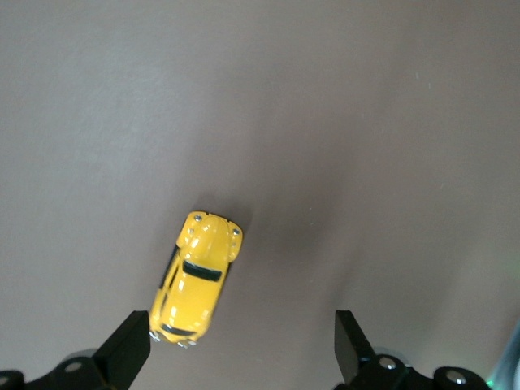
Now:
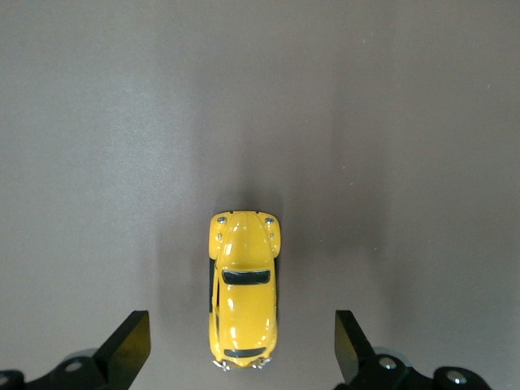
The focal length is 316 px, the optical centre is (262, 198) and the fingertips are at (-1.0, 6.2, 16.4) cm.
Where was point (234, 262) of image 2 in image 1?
[196, 256]
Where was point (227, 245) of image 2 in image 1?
[194, 240]
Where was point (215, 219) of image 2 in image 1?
[192, 216]
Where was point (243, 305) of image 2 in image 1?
[190, 292]
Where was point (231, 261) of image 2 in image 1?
[193, 254]
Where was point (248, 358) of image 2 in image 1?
[177, 336]
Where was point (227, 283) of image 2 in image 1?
[184, 271]
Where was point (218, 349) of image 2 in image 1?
[156, 321]
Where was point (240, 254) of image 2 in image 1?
[202, 251]
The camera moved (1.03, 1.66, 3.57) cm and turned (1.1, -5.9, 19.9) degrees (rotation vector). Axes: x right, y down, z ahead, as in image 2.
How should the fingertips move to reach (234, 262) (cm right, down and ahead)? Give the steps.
Match in image 1: (196, 256)
Lens distortion: small
With the camera's turn undone = (196, 256) rotated by (-1.1, 5.9, -19.9) degrees = (253, 275)
Parallax in x = 253 - 234 = 19 px
Pixels from centre = 253 - 262 = -9 px
Depth = (focal length * move right - pixels from centre * move ahead) / parallax = (316 * 1.03 - (-9) * 3.57) / 19 = (325.48 - (-32.13)) / 19 = 357.61 / 19 = 18.8 cm
Right of the camera = (x - centre x) * depth / focal length = (234 - 262) * 18.8 / 316 = -1.7 cm
Down from the camera = (y - centre y) * depth / focal length = (262 - 198) * 18.8 / 316 = 3.8 cm
From the fingertips = (right, down, depth) - fingertips = (-1.7, 3.8, 18.8) - (-1.0, 6.2, 16.4) = (-0.7, -2.4, 2.4) cm
If I closed now, would that point be between the fingertips? no
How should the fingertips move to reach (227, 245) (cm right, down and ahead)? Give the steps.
Match in image 1: (194, 240)
Lens distortion: small
With the camera's turn undone = (194, 240) rotated by (-1.1, 5.9, -19.9) degrees = (246, 260)
Parallax in x = 246 - 227 = 19 px
Pixels from centre = 246 - 262 = -16 px
Depth = (focal length * move right - pixels from centre * move ahead) / parallax = (316 * 1.03 - (-16) * 3.57) / 19 = (325.48 - (-57.12)) / 19 = 382.6 / 19 = 20.1 cm
Right of the camera = (x - centre x) * depth / focal length = (227 - 262) * 20.1 / 316 = -2.2 cm
Down from the camera = (y - centre y) * depth / focal length = (245 - 198) * 20.1 / 316 = 3.0 cm
From the fingertips = (right, down, depth) - fingertips = (-2.2, 3.0, 20.1) - (-1.0, 6.2, 16.4) = (-1.2, -3.2, 3.7) cm
If I closed now, would that point be between the fingertips? no
